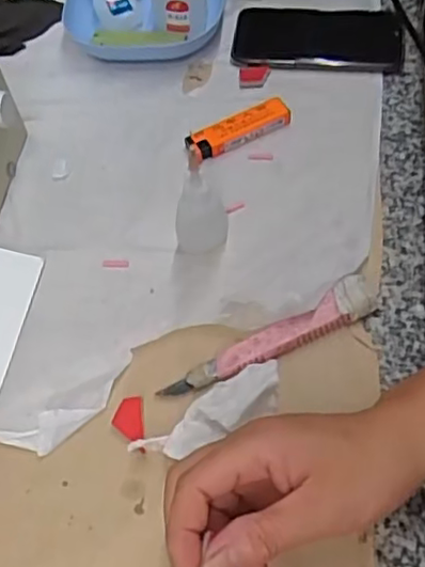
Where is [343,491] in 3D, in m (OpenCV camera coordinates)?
(0.059, 0.094, 0.310)

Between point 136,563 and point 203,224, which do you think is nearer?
point 136,563

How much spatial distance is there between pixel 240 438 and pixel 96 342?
0.463ft

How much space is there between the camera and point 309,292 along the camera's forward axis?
0.421m

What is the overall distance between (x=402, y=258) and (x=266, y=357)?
115mm

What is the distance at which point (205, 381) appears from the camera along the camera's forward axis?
0.400 metres

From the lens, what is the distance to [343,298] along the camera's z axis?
1.352 feet

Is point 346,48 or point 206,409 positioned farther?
point 346,48

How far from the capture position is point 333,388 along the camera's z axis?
40.0cm

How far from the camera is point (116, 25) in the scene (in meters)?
0.558

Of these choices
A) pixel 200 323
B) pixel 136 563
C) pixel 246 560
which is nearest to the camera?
pixel 246 560

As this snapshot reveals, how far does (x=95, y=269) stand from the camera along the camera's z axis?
17.88 inches

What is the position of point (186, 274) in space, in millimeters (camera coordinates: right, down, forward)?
(-18, -6, 444)

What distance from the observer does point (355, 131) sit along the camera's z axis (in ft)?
1.627

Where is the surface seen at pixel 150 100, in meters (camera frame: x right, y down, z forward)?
(-0.051, -0.149, 0.530)

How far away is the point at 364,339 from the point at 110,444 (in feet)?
0.544

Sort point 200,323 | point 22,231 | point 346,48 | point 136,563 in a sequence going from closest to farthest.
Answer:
point 136,563, point 200,323, point 22,231, point 346,48

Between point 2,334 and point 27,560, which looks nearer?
point 27,560

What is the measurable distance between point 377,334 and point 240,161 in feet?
0.539

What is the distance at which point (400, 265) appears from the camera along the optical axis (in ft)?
1.431

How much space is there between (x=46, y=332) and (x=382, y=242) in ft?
0.756

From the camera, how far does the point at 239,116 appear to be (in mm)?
496

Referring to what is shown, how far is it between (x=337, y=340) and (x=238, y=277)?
0.245 feet
